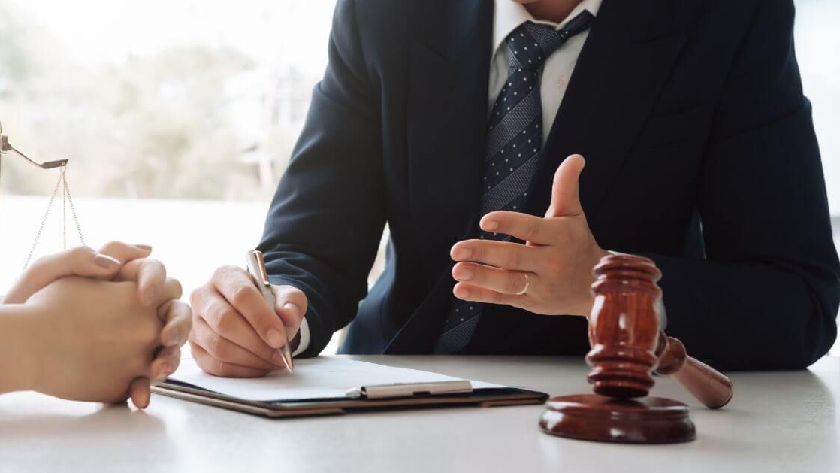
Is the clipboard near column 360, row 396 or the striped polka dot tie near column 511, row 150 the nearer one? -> The clipboard
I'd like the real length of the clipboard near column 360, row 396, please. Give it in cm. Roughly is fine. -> 30 cm
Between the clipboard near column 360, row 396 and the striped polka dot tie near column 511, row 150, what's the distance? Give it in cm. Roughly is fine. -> 57 cm
